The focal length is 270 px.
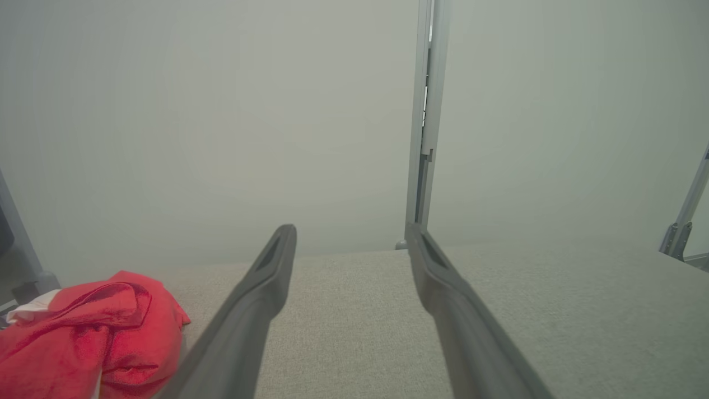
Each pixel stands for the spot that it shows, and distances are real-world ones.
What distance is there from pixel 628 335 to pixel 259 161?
70.3 cm

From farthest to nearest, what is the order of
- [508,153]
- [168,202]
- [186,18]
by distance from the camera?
[508,153]
[168,202]
[186,18]

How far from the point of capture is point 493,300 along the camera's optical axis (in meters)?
0.34

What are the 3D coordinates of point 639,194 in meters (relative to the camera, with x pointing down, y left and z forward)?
(-0.017, -0.931, 0.854)

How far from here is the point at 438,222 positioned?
807mm

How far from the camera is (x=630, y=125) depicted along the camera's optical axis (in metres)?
0.77

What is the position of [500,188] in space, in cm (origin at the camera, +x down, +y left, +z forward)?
(-3.1, -42.5, 79.1)

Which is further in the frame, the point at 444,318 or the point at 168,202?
the point at 168,202

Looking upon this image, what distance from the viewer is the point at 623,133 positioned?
30.63 inches

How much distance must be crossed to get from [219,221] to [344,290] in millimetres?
470

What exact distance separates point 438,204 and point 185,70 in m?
0.70

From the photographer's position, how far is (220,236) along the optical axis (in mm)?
711

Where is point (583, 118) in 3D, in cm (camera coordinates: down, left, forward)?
(-22.6, -63.8, 75.1)

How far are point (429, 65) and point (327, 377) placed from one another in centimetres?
68.1

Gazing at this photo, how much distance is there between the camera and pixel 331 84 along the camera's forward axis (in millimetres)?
645

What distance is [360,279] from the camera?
399 millimetres

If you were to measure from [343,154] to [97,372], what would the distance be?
584 millimetres

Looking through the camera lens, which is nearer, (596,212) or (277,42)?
(277,42)

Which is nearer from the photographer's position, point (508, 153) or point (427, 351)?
point (427, 351)

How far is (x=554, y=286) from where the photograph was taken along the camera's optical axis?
14.62 inches

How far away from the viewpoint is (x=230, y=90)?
0.62 metres

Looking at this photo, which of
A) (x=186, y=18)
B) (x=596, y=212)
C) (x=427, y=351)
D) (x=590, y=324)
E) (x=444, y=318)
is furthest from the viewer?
(x=596, y=212)

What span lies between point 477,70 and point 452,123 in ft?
0.44
